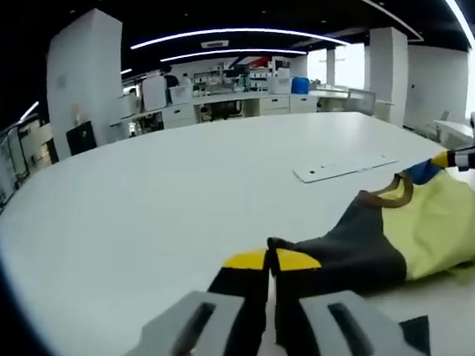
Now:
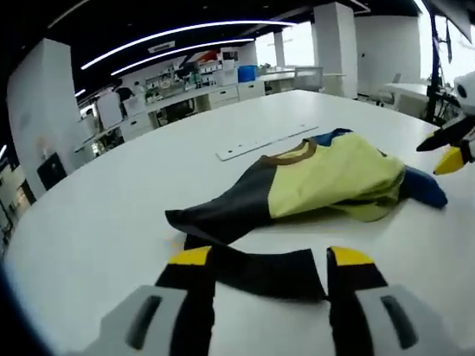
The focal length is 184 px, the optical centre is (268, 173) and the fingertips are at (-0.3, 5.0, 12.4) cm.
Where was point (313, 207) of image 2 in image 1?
[442, 269]
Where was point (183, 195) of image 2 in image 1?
[257, 215]
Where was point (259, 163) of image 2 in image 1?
[359, 200]
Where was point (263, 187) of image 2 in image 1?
[379, 234]
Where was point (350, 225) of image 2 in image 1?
[453, 288]
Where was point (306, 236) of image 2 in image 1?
[425, 301]
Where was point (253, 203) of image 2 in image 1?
[383, 257]
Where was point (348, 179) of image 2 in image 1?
[471, 238]
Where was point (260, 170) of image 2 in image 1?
[365, 210]
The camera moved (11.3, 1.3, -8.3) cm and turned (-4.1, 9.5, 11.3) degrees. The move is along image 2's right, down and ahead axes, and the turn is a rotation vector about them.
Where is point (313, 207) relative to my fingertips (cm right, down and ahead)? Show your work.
In image 1: (442, 269)
Lens distortion: too large to triangulate
Depth by eye ≈ 21.8 cm
Right of the camera ≈ 5.5 cm
Down from the camera ≈ 4.2 cm
From the fingertips = (right, down, depth) − fingertips = (5.5, 4.2, 21.8) − (-0.3, 5.0, 12.4) = (5.8, -0.8, 9.4) cm
Between the fingers? no
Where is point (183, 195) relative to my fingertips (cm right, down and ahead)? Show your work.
In image 1: (257, 215)
Lens distortion: too large to triangulate
Depth by eye ≈ 31.1 cm
Right of the camera ≈ -15.6 cm
Down from the camera ≈ 4.1 cm
From the fingertips = (right, down, depth) − fingertips = (-15.6, 4.1, 31.1) − (-0.3, 5.0, 12.4) = (-15.3, -0.9, 18.7) cm
Between the fingers? no
